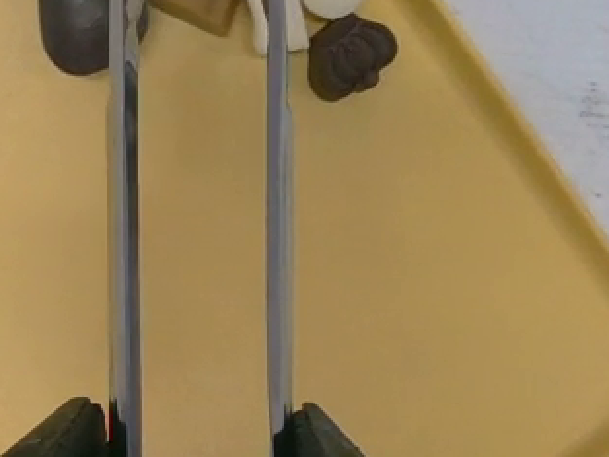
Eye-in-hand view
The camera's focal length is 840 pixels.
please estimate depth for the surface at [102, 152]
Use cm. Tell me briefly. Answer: Estimated at 26.6 centimetres.
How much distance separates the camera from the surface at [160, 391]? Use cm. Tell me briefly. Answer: That's 27.9 centimetres.
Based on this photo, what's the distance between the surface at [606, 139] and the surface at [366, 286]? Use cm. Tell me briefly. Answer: Estimated: 9.4 centimetres.
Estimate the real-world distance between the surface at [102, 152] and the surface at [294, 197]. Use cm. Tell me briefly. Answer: Around 6.3 centimetres.
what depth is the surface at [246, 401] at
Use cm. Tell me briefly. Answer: The camera is 28.5 centimetres from the surface at [246, 401].
